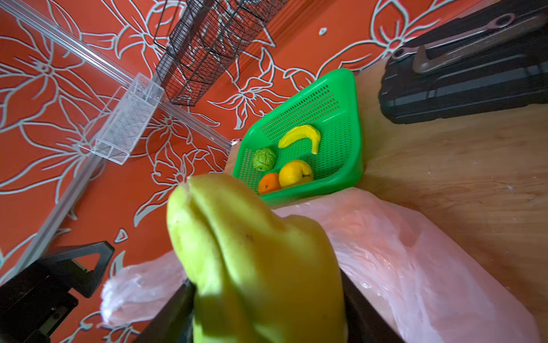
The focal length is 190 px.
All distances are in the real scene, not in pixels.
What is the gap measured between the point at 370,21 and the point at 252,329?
22.40 inches

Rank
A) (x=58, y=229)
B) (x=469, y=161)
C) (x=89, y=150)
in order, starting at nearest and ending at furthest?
(x=469, y=161), (x=58, y=229), (x=89, y=150)

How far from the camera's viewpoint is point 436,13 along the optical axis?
400 millimetres

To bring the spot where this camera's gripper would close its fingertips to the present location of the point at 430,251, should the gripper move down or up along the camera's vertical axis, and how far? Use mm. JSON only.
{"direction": "down", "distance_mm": 31}

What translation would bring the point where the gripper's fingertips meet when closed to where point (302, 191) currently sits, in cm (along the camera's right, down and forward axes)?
(6.3, -0.7, 25.3)

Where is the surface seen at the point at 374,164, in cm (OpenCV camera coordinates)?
(20.5, -0.2, 36.9)

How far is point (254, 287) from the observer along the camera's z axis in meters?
0.063

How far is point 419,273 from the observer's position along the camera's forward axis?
189 millimetres

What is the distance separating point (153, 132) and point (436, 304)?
0.878 metres

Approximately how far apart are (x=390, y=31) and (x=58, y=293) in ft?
2.335

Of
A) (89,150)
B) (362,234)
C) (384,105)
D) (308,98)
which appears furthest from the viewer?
(89,150)

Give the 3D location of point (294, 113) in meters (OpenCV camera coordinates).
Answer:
(0.074, -0.136, 0.526)

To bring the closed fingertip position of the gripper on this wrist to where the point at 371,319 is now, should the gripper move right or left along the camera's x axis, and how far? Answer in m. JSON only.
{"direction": "right", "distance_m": 0.034}

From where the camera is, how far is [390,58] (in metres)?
0.363

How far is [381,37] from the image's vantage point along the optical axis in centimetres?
45.6

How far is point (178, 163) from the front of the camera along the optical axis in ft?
2.638

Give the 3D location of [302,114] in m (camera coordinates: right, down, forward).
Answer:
(0.095, -0.131, 0.521)

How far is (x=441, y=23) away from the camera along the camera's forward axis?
1.346 feet

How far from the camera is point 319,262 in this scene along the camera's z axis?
0.070m

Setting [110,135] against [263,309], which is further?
[110,135]

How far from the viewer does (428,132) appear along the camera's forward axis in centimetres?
32.3

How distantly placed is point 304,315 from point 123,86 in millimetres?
923

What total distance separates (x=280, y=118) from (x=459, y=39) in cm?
36.7

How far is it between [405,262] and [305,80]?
1.724 ft

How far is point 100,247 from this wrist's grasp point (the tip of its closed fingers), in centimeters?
22.0

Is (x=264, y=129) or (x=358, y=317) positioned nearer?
(x=358, y=317)

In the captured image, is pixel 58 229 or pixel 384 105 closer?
pixel 384 105
